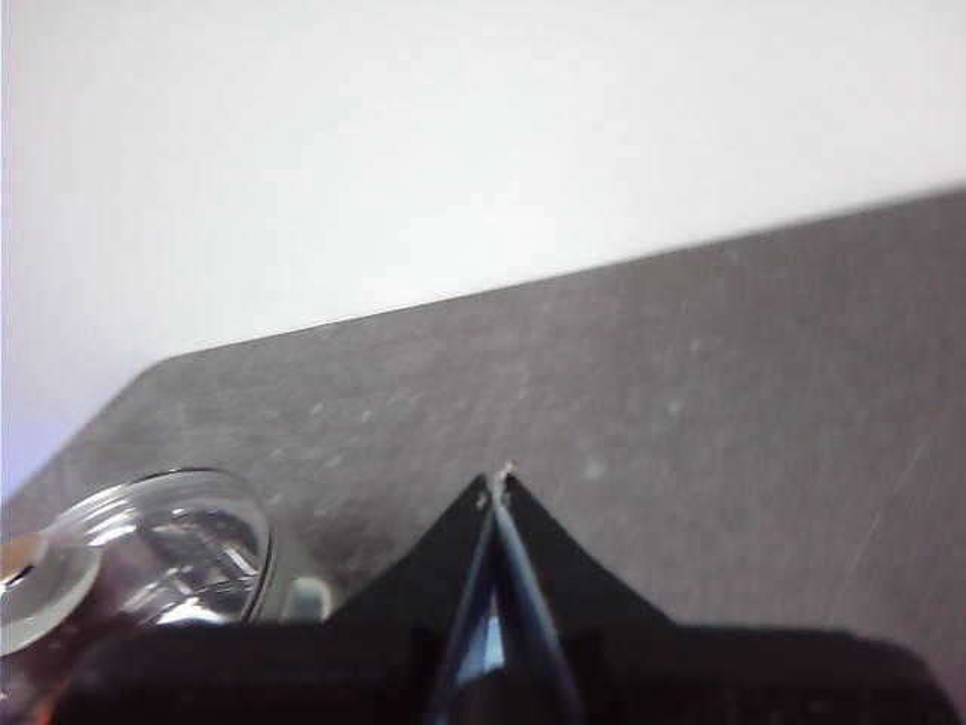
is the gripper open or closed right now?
It looks closed, with the fingertips together or nearly so.
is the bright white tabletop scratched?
The tabletop isn't white, it's a dark greyish brown, and it does have some light marks and scratches.
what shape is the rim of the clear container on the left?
round
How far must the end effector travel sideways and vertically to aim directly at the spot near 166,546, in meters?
left: 0.225m, down: 0.217m
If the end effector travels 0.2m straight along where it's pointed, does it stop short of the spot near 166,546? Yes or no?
yes
